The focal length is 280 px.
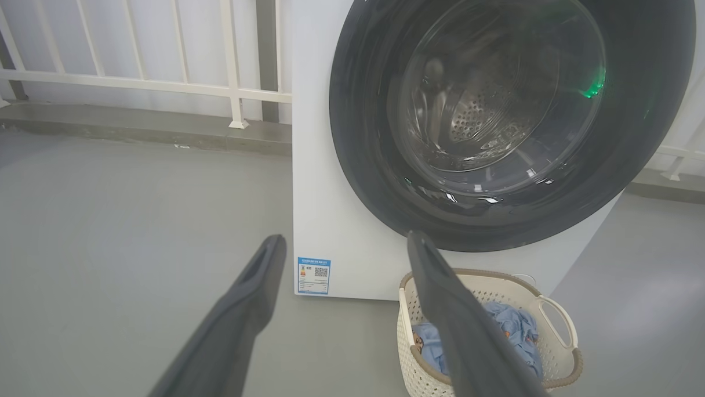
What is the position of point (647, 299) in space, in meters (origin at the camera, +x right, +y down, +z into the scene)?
(0.859, 0.293, 0.772)

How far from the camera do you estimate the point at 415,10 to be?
0.350 metres

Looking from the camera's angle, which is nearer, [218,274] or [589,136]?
[589,136]

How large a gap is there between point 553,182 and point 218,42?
1318mm

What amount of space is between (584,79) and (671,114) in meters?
0.124

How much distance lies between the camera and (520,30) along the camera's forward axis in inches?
15.54

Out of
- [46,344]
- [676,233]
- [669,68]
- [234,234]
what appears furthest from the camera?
[676,233]

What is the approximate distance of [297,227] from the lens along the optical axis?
1.751 feet

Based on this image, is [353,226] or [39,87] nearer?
[353,226]

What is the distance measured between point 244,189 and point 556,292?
103.9 centimetres

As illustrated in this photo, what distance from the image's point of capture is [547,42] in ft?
1.311

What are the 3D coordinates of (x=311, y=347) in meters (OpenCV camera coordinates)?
(-0.083, 0.298, 0.557)

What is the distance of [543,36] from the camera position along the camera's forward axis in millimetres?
395

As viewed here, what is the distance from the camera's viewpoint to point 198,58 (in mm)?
1240

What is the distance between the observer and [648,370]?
579 millimetres

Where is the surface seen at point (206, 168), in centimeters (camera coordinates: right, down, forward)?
(-59.1, -12.1, 115.7)

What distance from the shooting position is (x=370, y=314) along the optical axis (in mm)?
636

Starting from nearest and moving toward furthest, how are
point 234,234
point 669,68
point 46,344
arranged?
point 669,68 → point 46,344 → point 234,234

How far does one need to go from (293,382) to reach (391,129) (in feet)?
1.546

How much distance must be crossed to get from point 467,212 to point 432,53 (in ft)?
0.843

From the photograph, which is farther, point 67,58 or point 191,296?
point 67,58

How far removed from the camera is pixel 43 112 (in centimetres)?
127.5

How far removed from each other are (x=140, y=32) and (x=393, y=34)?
131.2 cm
